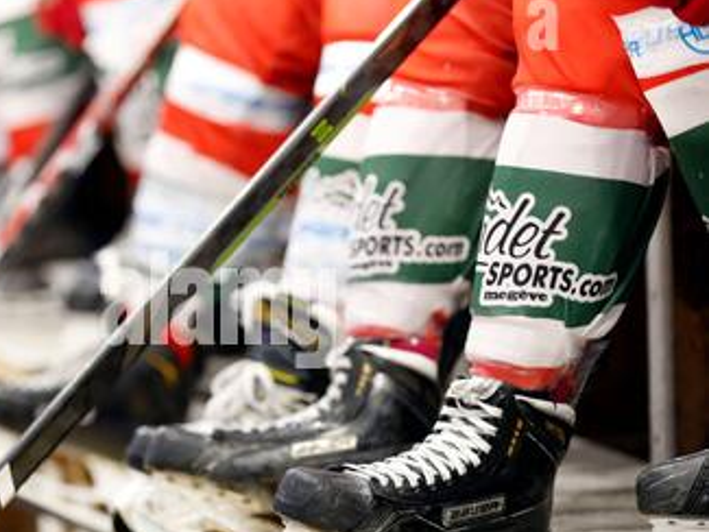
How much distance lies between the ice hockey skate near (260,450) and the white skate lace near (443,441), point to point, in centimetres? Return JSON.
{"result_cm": 23.9}
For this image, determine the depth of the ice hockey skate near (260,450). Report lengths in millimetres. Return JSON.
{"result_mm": 2607}
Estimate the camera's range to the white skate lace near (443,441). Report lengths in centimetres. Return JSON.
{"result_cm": 242.1}
